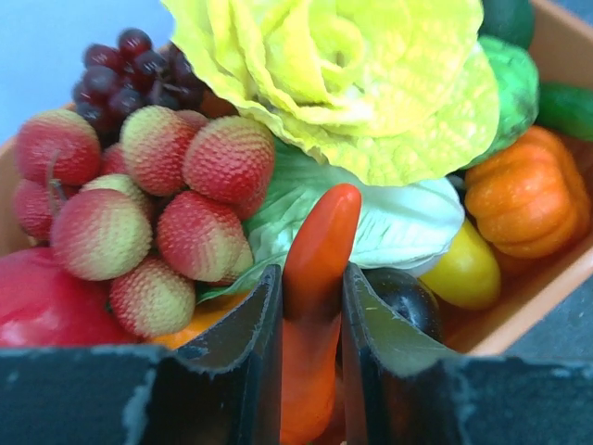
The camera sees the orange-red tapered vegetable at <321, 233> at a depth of 12.6 centimetres.
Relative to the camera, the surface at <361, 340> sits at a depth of 8.5 centimetres.
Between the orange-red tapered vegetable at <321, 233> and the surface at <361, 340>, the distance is 4.7 centimetres.
